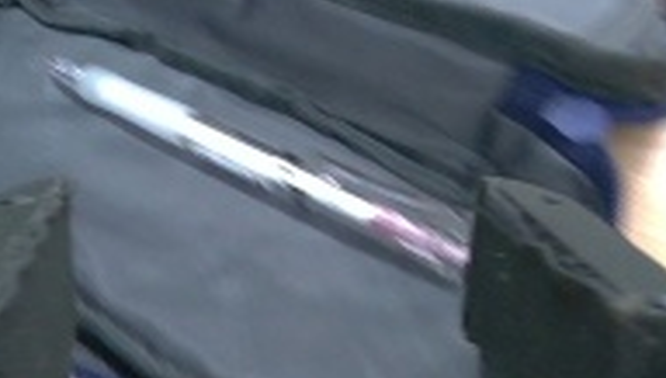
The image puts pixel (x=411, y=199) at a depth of 0.208 m.
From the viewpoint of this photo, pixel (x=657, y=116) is 0.192 m away.
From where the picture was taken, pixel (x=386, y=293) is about 0.194 m away.
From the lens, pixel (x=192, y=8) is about 0.229 m away.
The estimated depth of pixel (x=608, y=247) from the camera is 0.085 m.
